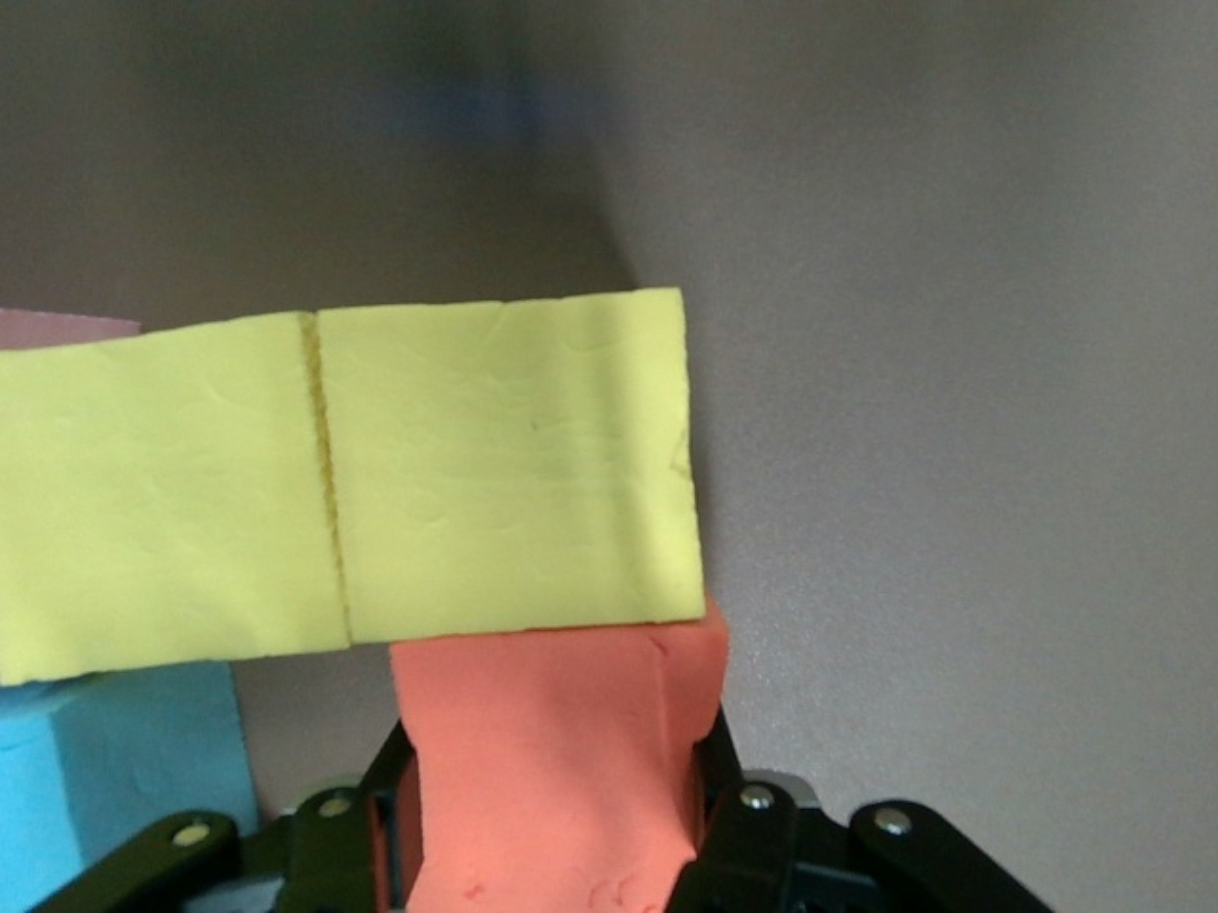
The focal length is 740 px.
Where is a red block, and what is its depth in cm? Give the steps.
Location: (556, 763)
Endpoints: (420, 773), (693, 755)
Apparent span = sqrt((693 - 420)^2 + (773 - 755)^2) = 274 px
Real span ≈ 5.0 cm
Distance from the camera = focal length * real span / apparent span = 740 * 5.0 / 274 = 13.5 cm
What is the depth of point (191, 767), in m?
0.170
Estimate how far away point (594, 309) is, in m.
0.126
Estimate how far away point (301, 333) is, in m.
0.126
